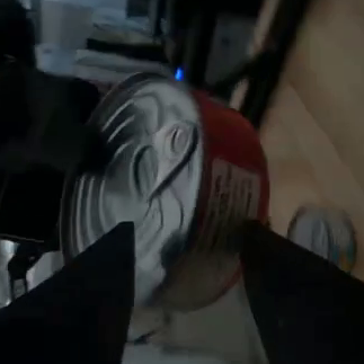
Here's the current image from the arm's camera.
Image-frame vertical shift to point the jaws at the can @ <152, 178> - Up.
the can @ <152, 178> range from camera - 12 centimeters.
gripper lateral delta to the can @ <152, 178> - 1 centimeter left.
